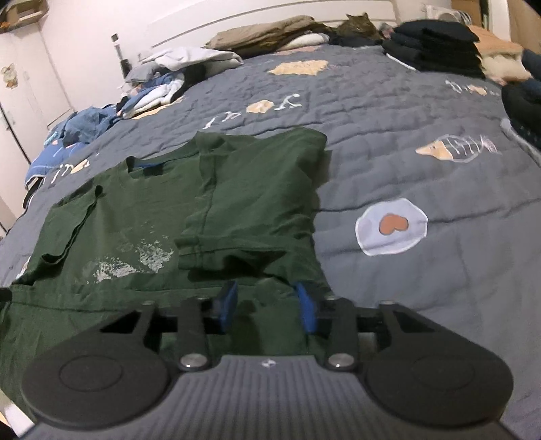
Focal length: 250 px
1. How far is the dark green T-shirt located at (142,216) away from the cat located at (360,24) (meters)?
About 1.340 meters.
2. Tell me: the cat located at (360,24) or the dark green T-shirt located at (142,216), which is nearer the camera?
The dark green T-shirt.
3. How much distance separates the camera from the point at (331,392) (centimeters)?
About 4.7 centimeters.
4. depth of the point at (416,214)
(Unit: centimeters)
About 19.4 centimeters.
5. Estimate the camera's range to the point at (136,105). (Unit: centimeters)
About 82.8 centimeters.
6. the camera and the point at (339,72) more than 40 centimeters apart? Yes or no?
Yes.
